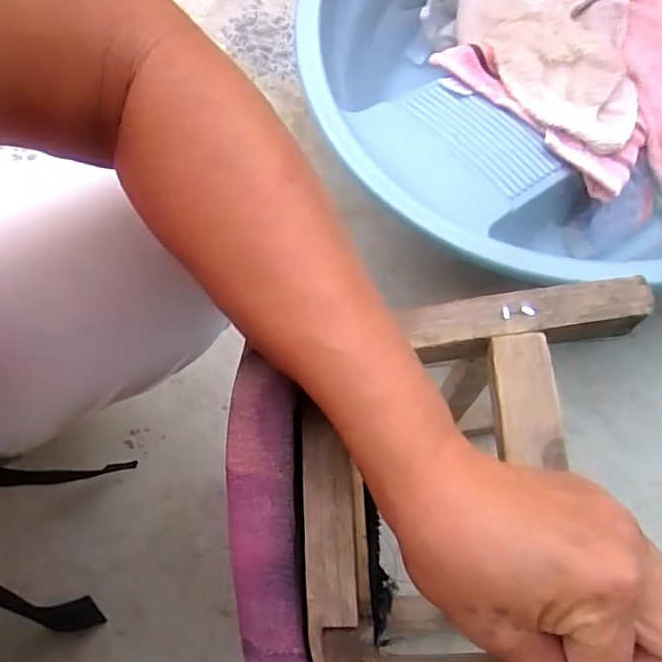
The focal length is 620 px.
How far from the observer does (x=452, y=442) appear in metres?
0.228

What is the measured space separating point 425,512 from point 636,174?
54.4cm

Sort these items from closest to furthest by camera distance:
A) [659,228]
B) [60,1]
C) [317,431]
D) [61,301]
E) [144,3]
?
[60,1], [144,3], [317,431], [61,301], [659,228]

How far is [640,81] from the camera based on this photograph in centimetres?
64.1

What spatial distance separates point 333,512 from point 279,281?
0.354ft

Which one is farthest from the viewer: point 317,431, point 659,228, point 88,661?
point 659,228

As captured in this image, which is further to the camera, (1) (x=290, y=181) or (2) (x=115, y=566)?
(2) (x=115, y=566)

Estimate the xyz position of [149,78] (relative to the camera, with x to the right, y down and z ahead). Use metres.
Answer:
(-0.066, -0.091, 0.230)

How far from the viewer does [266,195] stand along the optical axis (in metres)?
0.234

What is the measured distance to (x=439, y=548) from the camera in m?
0.213

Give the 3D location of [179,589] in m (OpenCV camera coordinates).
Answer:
(-0.140, 0.239, 0.544)

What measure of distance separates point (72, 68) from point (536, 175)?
0.435 meters

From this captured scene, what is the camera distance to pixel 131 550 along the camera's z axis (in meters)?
0.563

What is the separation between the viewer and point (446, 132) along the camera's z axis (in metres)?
0.558

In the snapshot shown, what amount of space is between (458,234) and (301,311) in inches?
11.43

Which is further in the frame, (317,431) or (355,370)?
(317,431)

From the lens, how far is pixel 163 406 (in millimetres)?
610

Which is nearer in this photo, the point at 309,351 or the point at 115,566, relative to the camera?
the point at 309,351

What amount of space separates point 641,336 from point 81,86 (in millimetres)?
569

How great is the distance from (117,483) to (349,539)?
39.1 cm

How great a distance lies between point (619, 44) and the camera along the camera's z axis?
64.4 cm

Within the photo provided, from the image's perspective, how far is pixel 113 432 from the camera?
0.600 meters

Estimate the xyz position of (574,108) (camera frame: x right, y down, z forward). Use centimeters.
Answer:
(22.3, -20.3, 60.1)
